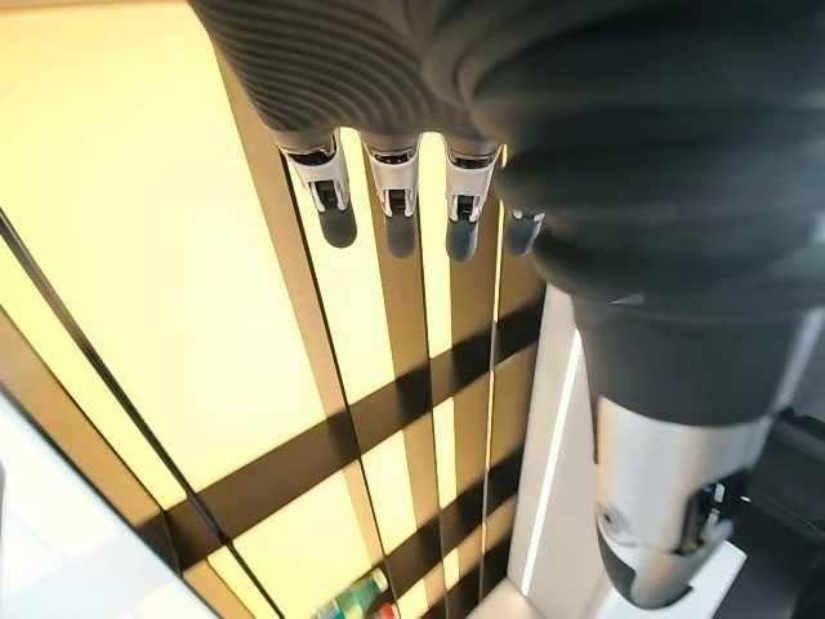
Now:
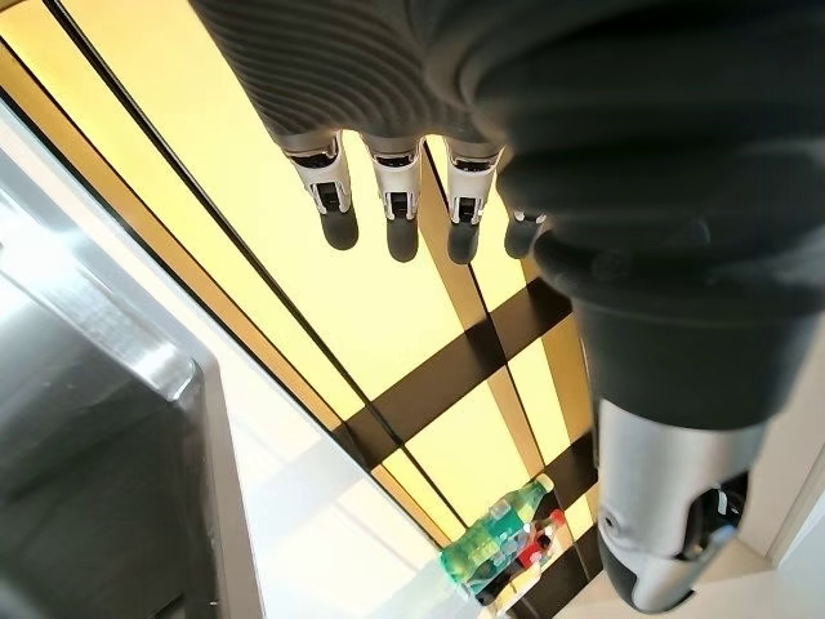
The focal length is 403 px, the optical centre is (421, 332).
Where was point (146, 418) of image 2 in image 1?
out of view
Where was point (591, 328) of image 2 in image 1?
on the gripper
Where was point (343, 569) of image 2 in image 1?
out of view
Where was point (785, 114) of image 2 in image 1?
on the gripper
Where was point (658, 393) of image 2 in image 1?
on the gripper
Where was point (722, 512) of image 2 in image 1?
on the gripper
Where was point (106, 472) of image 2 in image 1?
out of view
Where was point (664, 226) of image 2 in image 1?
on the gripper
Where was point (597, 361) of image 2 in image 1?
on the gripper
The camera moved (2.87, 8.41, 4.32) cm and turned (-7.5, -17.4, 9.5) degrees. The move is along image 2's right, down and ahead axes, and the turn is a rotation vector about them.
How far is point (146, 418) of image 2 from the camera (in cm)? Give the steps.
Match in image 1: out of view, so can't triangulate
Depth ≈ 32.4 cm
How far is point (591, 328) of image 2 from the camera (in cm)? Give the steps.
Match in image 1: it moves with the camera, so can't triangulate
Depth ≈ 7.2 cm
